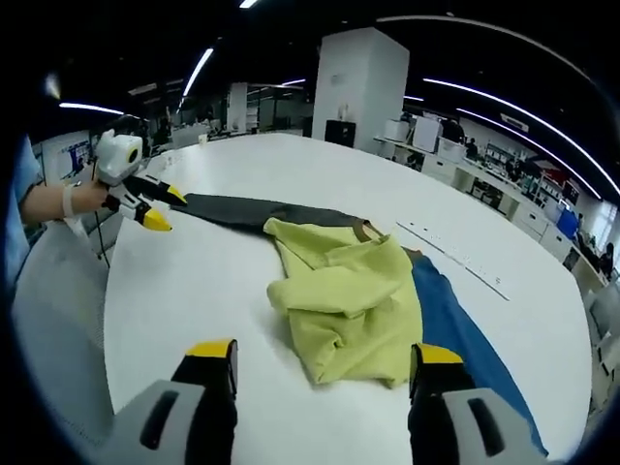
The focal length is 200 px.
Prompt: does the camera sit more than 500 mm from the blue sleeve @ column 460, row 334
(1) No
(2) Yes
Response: 1

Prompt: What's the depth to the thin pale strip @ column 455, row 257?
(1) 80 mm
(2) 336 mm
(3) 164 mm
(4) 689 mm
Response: 2

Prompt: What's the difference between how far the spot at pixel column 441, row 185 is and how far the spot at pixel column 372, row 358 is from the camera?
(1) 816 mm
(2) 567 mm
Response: 2

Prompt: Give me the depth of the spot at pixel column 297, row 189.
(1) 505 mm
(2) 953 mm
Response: 1

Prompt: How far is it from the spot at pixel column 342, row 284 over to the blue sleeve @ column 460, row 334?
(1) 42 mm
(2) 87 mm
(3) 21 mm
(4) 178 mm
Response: 4

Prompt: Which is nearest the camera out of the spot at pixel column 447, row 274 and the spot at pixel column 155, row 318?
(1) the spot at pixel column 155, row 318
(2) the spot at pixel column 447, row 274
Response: 1

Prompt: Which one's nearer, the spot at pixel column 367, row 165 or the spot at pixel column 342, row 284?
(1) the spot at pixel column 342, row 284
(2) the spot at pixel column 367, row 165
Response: 1

